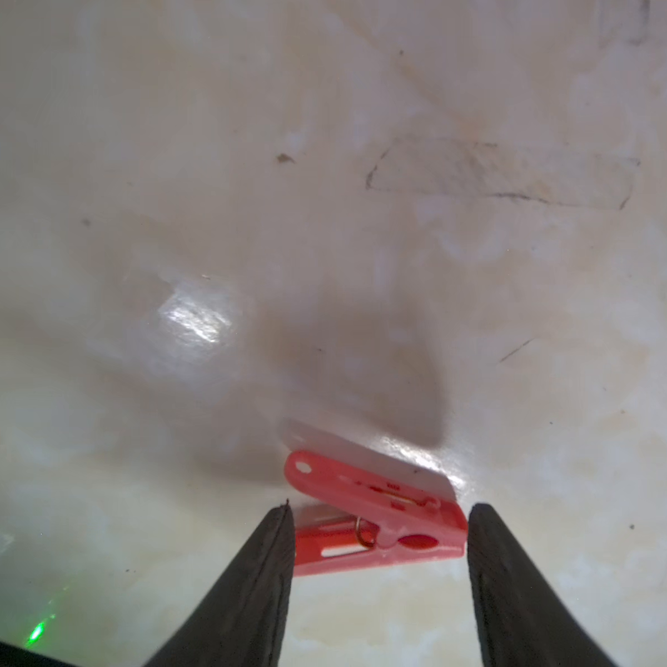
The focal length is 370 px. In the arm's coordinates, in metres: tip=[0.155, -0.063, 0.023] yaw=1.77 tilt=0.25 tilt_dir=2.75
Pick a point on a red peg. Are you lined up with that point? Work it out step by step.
Red peg: at (328, 478)
Spot straight below the gripper: (371, 521)
Offset right in the image ~ -0.011 m
Offset up in the image ~ 0.010 m
Image right, in the arm's axes = (cos(yaw), sin(yaw)) = (cos(1.77), sin(1.77)) = (-0.198, 0.980)
Image up, in the arm's axes = (-sin(yaw), cos(yaw)) = (-0.980, -0.198)
Move = offset right * image right + offset up * image up = -0.011 * (-0.198, 0.980) + 0.010 * (-0.980, -0.198) = (-0.008, -0.013) m
Target = tip + move = (0.155, -0.063) + (-0.008, -0.013) = (0.147, -0.076) m
Length of the move = sqrt((-0.008)**2 + (-0.013)**2) = 0.015 m
Lined up (within 0.02 m)? 0.015 < 0.02, so yes
